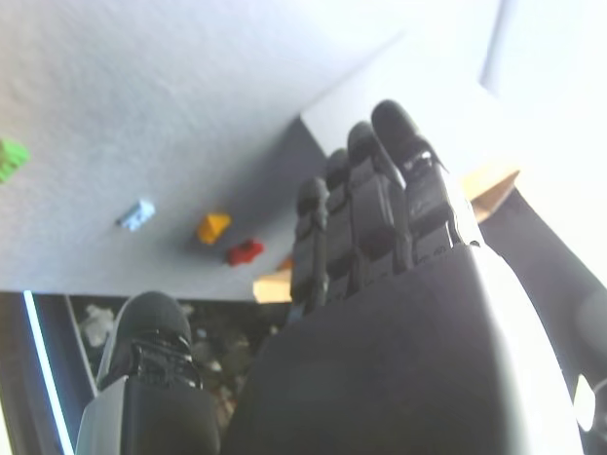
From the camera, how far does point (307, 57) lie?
0.282 metres

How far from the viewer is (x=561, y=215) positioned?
488mm

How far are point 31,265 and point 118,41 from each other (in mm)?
247

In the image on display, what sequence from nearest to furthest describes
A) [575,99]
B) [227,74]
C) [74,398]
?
[227,74] < [575,99] < [74,398]

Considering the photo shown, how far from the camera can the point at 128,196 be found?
0.315 m

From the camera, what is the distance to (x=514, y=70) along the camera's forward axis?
1.317 ft

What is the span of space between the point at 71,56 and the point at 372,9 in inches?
8.82

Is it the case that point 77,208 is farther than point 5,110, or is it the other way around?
point 77,208

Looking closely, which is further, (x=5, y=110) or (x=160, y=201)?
(x=160, y=201)

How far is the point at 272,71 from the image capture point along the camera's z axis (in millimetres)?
276

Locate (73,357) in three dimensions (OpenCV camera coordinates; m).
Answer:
(-0.413, 0.233, 0.584)

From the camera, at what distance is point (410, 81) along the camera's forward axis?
0.970 feet

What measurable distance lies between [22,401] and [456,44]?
2.458ft

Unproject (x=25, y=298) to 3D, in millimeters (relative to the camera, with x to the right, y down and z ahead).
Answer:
(-475, 122, 563)

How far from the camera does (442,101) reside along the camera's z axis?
0.280 metres

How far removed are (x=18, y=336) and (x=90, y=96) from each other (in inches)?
19.52

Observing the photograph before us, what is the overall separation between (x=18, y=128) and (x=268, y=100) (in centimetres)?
18.2

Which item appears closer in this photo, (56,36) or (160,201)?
(56,36)

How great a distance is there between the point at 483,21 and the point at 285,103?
0.252 m

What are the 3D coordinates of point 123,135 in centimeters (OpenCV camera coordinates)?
(-14.0, -7.1, 26.2)

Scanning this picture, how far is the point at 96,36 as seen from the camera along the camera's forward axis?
19.9 centimetres

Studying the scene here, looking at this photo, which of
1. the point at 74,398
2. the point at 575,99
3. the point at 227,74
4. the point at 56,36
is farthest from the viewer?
the point at 74,398

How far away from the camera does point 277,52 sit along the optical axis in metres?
0.264
